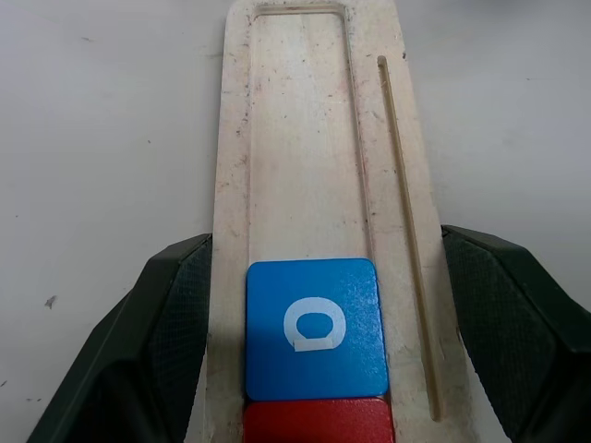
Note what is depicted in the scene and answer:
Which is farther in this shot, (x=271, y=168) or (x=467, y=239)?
(x=271, y=168)

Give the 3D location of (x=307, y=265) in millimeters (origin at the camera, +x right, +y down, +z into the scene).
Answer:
(2, 11, 93)

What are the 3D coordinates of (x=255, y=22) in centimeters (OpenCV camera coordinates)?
(-1.6, -7.4, 13.3)

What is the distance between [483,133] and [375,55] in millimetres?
45

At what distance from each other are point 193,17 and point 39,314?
118 millimetres

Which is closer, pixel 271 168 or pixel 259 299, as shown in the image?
pixel 259 299

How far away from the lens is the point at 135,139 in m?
0.122

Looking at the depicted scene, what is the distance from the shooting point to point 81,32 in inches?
5.48

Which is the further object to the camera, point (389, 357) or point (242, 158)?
point (242, 158)

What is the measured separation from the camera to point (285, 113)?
120 millimetres

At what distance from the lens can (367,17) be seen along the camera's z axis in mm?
131

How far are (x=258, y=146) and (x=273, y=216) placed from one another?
0.025 metres

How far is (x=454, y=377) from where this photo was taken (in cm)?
8.8

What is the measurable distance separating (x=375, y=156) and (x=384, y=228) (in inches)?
0.92

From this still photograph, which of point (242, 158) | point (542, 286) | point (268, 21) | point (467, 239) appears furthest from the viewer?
point (268, 21)

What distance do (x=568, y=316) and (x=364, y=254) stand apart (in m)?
0.052

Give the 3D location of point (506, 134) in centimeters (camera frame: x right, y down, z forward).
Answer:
(7.1, -3.0, 12.2)

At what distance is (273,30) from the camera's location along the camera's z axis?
0.131 m

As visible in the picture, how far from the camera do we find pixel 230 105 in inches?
4.68

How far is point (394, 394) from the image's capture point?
86mm

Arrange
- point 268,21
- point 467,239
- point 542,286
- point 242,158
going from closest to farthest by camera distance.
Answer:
1. point 542,286
2. point 467,239
3. point 242,158
4. point 268,21

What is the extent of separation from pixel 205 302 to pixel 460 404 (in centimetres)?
6.7

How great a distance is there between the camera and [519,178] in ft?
0.382
